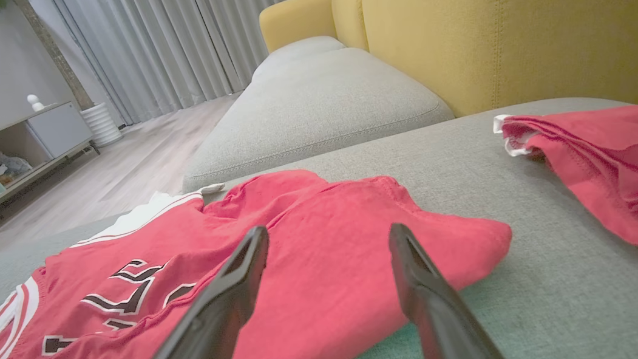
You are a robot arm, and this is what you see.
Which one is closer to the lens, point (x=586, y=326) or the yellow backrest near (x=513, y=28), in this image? point (x=586, y=326)
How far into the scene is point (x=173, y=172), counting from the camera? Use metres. ~1.696m
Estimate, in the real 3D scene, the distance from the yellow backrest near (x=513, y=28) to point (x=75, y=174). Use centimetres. ~287.7cm
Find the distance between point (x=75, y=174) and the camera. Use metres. ~2.325m
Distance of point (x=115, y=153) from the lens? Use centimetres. ~253.4cm
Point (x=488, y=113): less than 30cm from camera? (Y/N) N
